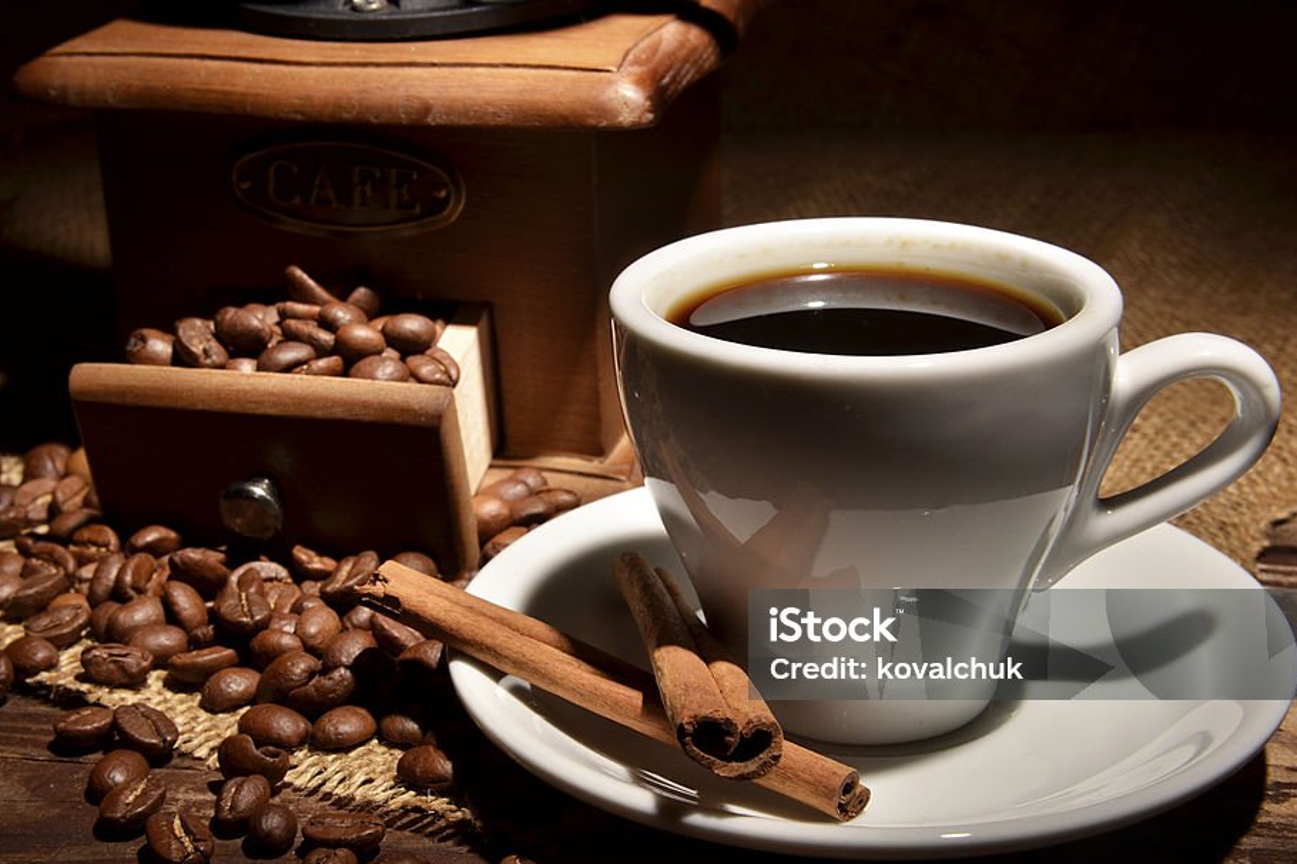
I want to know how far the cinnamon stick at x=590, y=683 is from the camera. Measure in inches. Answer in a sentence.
The cinnamon stick at x=590, y=683 has a depth from the camera of 15.8 inches.
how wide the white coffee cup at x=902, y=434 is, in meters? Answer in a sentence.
The real width of the white coffee cup at x=902, y=434 is roughly 0.086 meters.
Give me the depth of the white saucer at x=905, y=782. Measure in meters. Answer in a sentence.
From where the picture was taken, the white saucer at x=905, y=782 is about 0.391 meters away.
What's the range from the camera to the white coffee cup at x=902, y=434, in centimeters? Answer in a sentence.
The white coffee cup at x=902, y=434 sits 36.7 centimeters from the camera.
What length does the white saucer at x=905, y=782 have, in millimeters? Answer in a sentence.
End to end, the white saucer at x=905, y=782 spans about 136 millimeters.
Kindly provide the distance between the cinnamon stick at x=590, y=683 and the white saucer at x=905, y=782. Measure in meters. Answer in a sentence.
The Euclidean distance from the cinnamon stick at x=590, y=683 to the white saucer at x=905, y=782 measures 0.057 meters.
